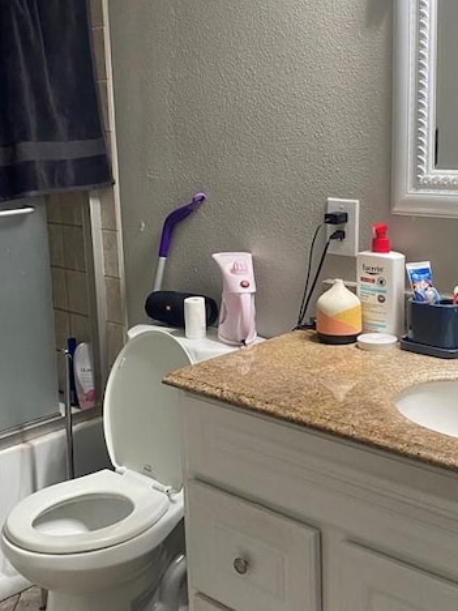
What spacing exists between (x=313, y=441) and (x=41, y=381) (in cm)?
124

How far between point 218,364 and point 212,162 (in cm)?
68

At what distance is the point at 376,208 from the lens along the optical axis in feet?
5.96

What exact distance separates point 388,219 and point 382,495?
27.2 inches

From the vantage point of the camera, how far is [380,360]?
5.39 feet

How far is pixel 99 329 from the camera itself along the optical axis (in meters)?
2.52

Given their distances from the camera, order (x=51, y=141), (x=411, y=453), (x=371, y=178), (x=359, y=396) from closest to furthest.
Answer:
(x=411, y=453)
(x=359, y=396)
(x=371, y=178)
(x=51, y=141)

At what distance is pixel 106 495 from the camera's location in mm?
2053

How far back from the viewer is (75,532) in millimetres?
2062

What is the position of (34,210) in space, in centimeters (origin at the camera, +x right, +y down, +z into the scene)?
(-54, -26, 232)

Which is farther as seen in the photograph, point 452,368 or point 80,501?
point 80,501

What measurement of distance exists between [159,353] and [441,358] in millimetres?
727

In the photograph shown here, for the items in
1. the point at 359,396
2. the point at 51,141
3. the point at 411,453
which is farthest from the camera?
the point at 51,141

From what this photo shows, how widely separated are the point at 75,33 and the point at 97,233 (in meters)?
0.56

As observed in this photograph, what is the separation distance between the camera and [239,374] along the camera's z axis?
1.58 m

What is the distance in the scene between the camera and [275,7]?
74.9 inches

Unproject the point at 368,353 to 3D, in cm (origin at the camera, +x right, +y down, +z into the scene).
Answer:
(28, 10, 170)

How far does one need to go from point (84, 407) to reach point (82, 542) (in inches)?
29.7

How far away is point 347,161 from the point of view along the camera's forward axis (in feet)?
6.04

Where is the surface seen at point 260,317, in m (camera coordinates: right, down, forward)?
(0.08, 0.03, 2.11)

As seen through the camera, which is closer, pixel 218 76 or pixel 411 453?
pixel 411 453

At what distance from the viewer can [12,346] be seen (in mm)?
2336
